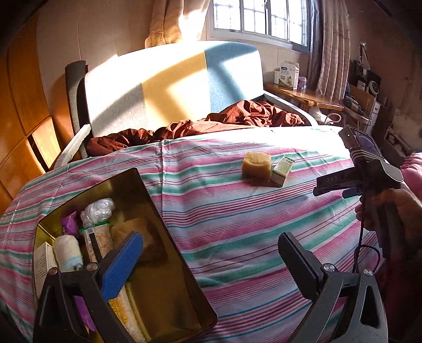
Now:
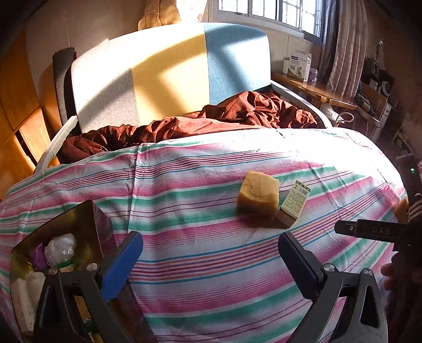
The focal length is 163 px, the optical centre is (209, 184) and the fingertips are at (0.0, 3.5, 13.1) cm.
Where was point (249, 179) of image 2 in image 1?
[249, 154]
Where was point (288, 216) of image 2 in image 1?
[279, 175]
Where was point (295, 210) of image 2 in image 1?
[283, 171]
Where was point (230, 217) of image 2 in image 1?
[238, 180]
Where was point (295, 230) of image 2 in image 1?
[286, 188]
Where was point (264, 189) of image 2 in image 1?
[260, 158]
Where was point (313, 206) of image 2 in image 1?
[299, 175]
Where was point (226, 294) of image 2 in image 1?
[242, 227]
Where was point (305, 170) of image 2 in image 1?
[291, 153]
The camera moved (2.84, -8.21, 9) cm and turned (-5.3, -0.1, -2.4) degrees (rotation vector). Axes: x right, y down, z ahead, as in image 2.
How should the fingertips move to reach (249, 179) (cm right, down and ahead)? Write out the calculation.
Match in image 1: (249, 154)
Lens distortion: small
Without the rotation = (249, 154) rotated by (5.3, 0.1, 2.4) degrees = (252, 140)
Shift in y = 140 - 179 = -39 px
Pixels from centre = 140 - 184 = -44 px
Depth = (focal length · move down - pixels from centre · move ahead) / shift = (163 · (-8.21) - (-44) · 9) / (-39) = (-1338.23 - (-396)) / (-39) = -942.23 / (-39) = 24.2 cm
Right of the camera = (x - centre x) · depth / focal length = (249 - 209) · 24.2 / 163 = 5.9 cm
Down from the camera = (y - centre y) · depth / focal length = (179 - 184) · 24.2 / 163 = -0.7 cm
From the fingertips = (right, down, depth) - fingertips = (5.9, -0.7, 24.2) - (0.0, 3.5, 13.1) = (5.9, -4.2, 11.1) cm
Would closing now pinch that exact spot? no
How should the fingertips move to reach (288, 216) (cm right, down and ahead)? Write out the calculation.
Match in image 1: (279, 175)
Lens distortion: too large to triangulate
Depth by eye ≈ 20.1 cm
Right of the camera ≈ 10.8 cm
Down from the camera ≈ 4.4 cm
From the fingertips = (right, down, depth) - fingertips = (10.8, 4.4, 20.1) - (0.0, 3.5, 13.1) = (10.8, 0.9, 7.0) cm
Would closing now pinch that exact spot? no
